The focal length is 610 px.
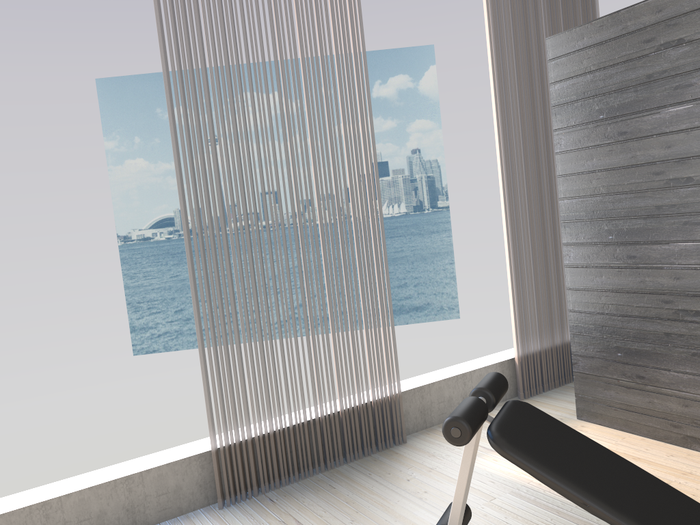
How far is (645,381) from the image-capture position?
308 cm

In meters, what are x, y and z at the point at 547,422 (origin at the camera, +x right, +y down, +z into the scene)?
(0.58, 0.47, 1.78)

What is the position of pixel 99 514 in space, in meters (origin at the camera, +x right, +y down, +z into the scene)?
(-1.09, 1.09, 2.63)

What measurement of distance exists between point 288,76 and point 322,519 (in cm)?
208

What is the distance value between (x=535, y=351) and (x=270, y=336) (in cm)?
192

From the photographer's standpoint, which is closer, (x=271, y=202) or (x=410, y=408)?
(x=271, y=202)

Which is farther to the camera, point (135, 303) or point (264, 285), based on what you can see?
point (135, 303)

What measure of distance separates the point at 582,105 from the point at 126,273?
3195cm

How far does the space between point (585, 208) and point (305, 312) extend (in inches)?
62.6

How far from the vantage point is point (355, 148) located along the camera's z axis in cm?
323

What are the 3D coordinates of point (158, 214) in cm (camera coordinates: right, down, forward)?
(-1012, -252, 3210)

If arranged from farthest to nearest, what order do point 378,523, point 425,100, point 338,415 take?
point 425,100 → point 338,415 → point 378,523

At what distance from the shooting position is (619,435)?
319 centimetres

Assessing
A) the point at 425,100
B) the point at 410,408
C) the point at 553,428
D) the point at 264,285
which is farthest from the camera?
the point at 425,100

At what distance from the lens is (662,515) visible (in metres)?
1.53

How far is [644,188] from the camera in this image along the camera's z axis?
2.95m

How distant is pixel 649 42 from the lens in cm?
283

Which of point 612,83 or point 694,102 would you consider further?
point 612,83

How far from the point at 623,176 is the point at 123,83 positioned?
107ft

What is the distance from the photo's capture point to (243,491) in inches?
114

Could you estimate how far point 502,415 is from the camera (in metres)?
1.71

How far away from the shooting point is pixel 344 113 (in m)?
3.17

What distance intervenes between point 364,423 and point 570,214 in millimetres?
1615
